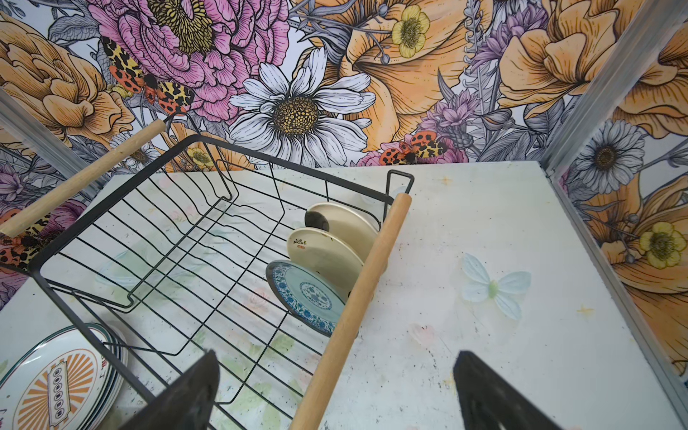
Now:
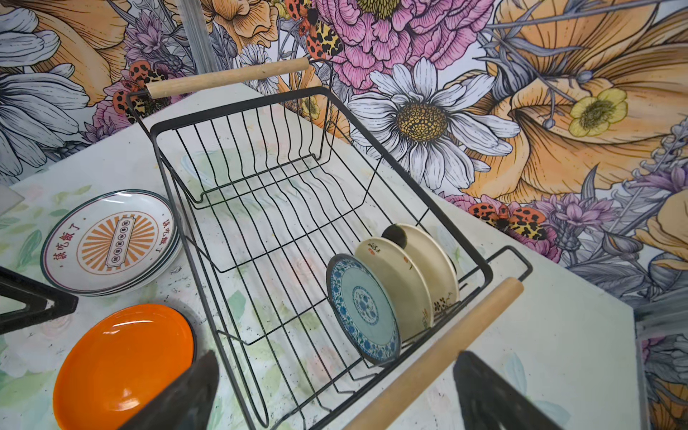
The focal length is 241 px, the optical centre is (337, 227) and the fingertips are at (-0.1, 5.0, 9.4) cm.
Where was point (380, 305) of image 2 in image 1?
[321, 287]
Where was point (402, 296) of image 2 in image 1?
[340, 268]
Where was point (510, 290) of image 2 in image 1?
[399, 204]
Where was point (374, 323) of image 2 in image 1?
[330, 305]
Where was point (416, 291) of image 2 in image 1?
[347, 256]
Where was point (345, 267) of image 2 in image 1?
[282, 274]
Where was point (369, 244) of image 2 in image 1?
[295, 242]
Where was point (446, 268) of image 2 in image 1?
[360, 221]
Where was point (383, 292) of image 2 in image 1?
[311, 273]
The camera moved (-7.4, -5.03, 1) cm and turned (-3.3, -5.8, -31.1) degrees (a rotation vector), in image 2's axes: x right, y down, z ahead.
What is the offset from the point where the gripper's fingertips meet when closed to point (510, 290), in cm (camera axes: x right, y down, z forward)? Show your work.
Match in image 1: (399, 204)
Lens distortion: small
Without the rotation = (399, 204) rotated by (3.3, 5.8, 31.1) degrees = (432, 233)
Shift in x = 432 - 510 = -78 px
Pixels from centre = 432 - 337 = 95 px
Depth = (focal length × move right - pixels from centre × move ahead) / shift = (241 × (-7.4) - 95 × 1) / (-78) = (-1783.4 - 95) / (-78) = -1878.4 / (-78) = 24.1 cm
Right of the camera ≈ 17.3 cm
Down from the camera ≈ 5.9 cm
From the fingertips = (right, down, depth) - fingertips = (17.3, 5.9, 24.1) - (-0.1, 5.0, 9.4) = (17.4, 0.9, 14.7) cm
Would the fingertips close on that exact spot? no
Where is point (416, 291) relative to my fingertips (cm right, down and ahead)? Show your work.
Match in image 1: (347, 256)
Lens distortion: small
Without the rotation = (347, 256) rotated by (3.3, 5.8, 31.1) degrees = (357, 250)
Shift in x = 357 - 416 = -59 px
Pixels from centre = 357 - 337 = 20 px
Depth = (focal length × move right - pixels from centre × move ahead) / shift = (241 × (-7.4) - 20 × 1) / (-59) = (-1783.4 - 20) / (-59) = -1803.4 / (-59) = 30.6 cm
Right of the camera ≈ 10.0 cm
Down from the camera ≈ 7.6 cm
From the fingertips = (right, down, depth) - fingertips = (10.0, 7.6, 30.6) - (-0.1, 5.0, 9.4) = (10.1, 2.6, 21.2) cm
Would the fingertips close on that exact spot? no
